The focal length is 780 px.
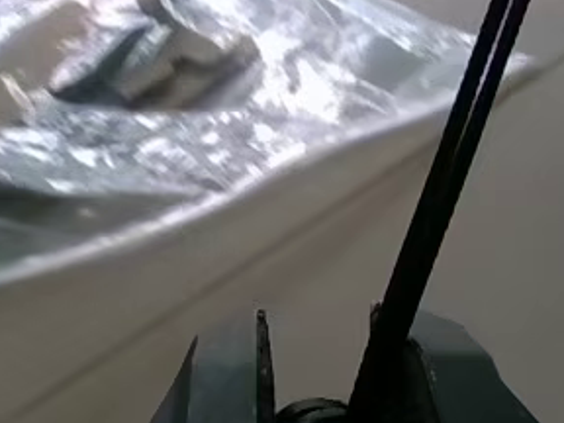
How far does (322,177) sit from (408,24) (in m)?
0.105

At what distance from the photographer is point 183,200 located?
305mm

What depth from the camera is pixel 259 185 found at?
0.305 metres

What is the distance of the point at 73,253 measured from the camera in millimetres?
291

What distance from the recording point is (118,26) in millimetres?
368

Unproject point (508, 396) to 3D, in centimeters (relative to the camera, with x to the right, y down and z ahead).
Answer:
(2.2, 1.8, 7.4)

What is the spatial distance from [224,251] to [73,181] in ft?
0.237

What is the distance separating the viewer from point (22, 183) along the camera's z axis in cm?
30.4

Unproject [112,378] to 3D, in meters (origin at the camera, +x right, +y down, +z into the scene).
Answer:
(-0.056, 0.056, 0.251)

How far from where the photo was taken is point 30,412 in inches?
9.64

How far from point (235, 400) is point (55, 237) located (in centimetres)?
23.9

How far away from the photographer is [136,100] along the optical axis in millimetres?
342

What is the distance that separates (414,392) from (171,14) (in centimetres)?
32.9

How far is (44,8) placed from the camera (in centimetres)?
37.9

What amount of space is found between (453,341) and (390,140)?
0.777 ft

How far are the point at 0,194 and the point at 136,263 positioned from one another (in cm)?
6.7

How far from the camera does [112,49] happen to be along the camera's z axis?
355 millimetres

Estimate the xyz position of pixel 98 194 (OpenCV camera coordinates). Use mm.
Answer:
(-74, -6, 310)
